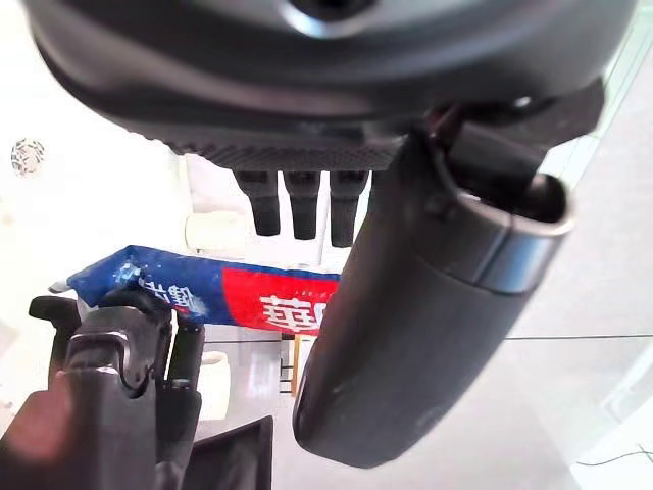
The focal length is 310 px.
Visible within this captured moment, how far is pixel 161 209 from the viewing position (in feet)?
1.857

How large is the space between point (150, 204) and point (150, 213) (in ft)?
0.056

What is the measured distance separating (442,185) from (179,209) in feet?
2.261

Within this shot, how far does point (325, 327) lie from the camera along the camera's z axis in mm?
79

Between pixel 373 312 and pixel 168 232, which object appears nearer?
pixel 373 312

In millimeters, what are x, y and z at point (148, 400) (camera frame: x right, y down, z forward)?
(-73, 59, 126)

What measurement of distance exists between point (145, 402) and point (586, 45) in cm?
16.0

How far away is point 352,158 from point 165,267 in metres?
0.124

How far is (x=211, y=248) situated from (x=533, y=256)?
643mm

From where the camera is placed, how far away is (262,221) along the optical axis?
142 mm

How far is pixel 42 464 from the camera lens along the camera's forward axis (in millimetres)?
92

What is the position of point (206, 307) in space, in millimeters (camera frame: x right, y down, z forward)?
(-61, 26, 155)

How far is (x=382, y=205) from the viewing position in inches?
2.37

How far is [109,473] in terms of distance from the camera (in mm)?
100

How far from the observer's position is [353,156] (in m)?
0.068

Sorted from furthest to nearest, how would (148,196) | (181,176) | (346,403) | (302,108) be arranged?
(181,176) > (148,196) > (346,403) > (302,108)

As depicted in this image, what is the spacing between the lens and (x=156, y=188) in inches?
21.14

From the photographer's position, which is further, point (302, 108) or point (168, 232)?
point (168, 232)

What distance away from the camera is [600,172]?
804 mm

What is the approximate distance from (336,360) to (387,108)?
55 millimetres

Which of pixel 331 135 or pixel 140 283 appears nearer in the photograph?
pixel 331 135

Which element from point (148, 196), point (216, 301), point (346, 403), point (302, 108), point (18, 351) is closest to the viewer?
point (302, 108)

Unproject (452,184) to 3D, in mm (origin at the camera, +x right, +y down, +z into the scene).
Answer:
(20, -12, 51)
